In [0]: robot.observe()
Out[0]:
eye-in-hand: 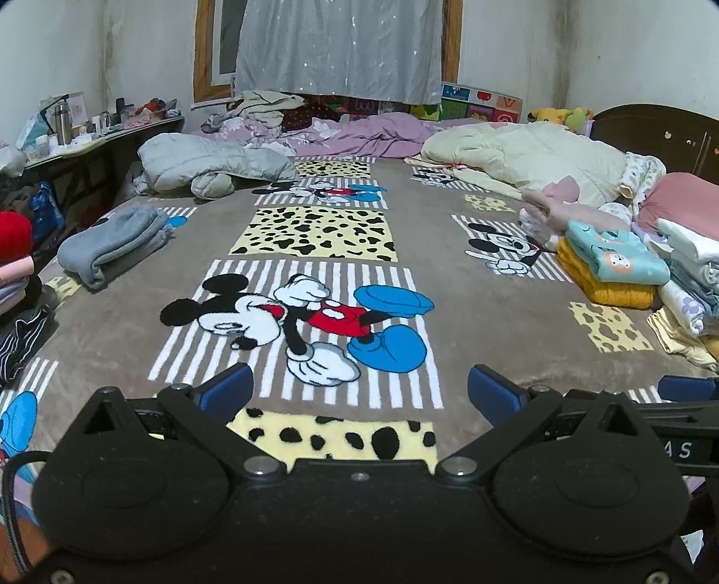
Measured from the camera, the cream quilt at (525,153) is 99.7 cm away.
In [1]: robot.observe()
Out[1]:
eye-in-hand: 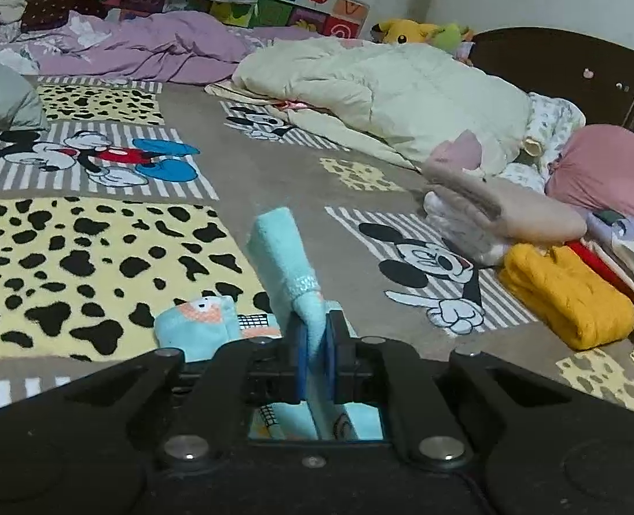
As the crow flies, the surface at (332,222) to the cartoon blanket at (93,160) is 36.2 cm.
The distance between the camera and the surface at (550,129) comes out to 107.5 cm.
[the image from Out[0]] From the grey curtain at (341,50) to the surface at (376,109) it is 39.9 cm.
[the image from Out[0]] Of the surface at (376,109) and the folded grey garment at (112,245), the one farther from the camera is the surface at (376,109).
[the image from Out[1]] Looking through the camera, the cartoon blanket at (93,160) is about 55.9 cm away.
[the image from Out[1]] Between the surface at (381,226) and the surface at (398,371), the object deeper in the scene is the surface at (381,226).
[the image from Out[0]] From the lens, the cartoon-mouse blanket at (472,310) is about 47.0 cm away.
